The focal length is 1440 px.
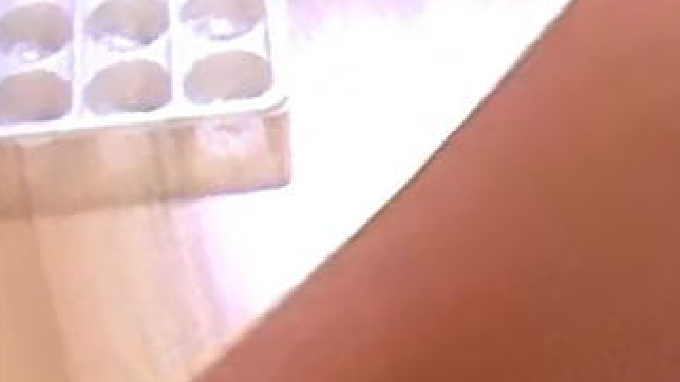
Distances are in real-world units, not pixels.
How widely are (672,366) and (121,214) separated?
0.25 meters

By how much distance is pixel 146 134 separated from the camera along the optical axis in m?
0.56

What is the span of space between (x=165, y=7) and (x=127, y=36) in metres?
0.02

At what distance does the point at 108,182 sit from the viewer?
564 millimetres

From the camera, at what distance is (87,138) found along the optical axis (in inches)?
21.66

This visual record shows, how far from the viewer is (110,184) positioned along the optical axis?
564 millimetres

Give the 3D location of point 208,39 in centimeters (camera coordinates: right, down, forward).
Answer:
(-5.4, -6.3, 59.1)

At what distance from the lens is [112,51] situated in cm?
58.3

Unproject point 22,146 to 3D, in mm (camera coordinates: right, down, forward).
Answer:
(-122, -17, 548)

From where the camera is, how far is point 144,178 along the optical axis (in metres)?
0.57

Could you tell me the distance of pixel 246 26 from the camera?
0.59m

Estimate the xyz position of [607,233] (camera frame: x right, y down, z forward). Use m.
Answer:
(0.066, 0.010, 0.359)

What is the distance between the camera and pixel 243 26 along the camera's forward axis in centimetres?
58.8

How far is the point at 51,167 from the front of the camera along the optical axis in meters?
0.56
